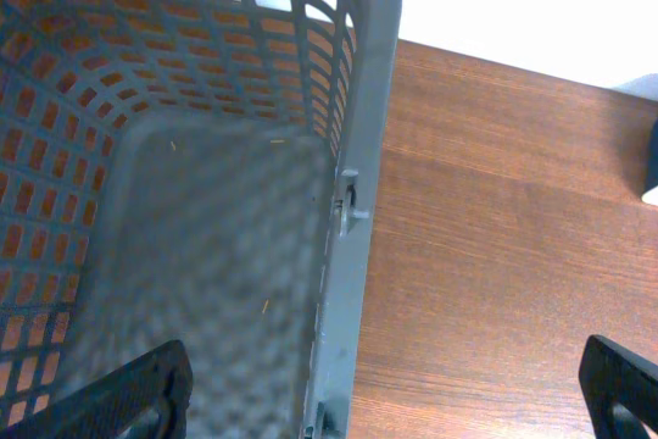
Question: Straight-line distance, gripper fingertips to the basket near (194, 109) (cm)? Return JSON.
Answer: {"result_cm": 42.5}

